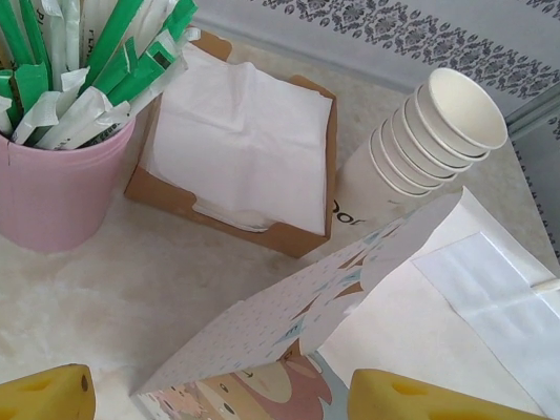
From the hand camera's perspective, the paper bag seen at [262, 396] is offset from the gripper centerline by 5.3 centimetres down.
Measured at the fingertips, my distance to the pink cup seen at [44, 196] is 22.4 centimetres.
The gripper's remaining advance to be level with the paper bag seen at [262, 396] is 4.7 centimetres.
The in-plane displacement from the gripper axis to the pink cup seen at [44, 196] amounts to 11.8 centimetres left and 2.5 centimetres down.
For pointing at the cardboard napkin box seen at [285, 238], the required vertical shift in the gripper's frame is down.
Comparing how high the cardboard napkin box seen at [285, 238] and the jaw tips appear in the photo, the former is higher.
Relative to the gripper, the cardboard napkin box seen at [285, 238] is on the right.
